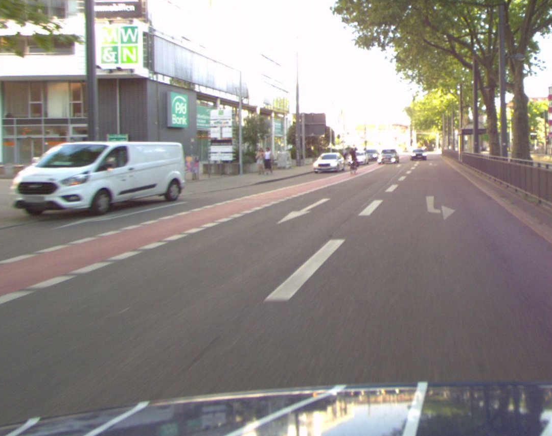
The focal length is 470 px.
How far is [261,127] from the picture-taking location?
3442 centimetres

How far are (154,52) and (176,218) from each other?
2534 cm

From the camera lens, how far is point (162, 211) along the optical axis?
1566cm

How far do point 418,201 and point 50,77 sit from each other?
3114cm

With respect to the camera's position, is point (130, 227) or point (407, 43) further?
point (407, 43)

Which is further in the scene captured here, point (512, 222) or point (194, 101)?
point (194, 101)

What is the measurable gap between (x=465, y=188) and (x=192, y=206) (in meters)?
9.50

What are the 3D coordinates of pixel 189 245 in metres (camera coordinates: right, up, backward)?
(-1.44, -0.46, -9.72)

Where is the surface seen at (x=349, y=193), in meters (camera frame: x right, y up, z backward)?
(2.76, 0.88, -17.64)

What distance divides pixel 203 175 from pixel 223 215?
57.8 ft

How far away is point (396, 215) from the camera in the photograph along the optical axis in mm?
11314

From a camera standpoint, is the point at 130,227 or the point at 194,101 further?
the point at 194,101

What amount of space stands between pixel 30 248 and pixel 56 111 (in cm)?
3053

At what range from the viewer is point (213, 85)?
44208mm

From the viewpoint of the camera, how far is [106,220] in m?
14.2

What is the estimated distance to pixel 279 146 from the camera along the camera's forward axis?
69380mm

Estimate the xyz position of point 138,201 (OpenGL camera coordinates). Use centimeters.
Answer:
(-380, 57, -1585)

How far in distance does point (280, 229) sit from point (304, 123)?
33.8 meters

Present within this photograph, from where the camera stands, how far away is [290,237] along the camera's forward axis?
377 inches

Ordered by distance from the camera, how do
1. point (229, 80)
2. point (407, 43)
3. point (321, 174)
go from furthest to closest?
1. point (229, 80)
2. point (321, 174)
3. point (407, 43)

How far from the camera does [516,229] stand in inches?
319

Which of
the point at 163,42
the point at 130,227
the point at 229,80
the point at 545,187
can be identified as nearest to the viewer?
the point at 545,187

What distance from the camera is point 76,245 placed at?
10731mm
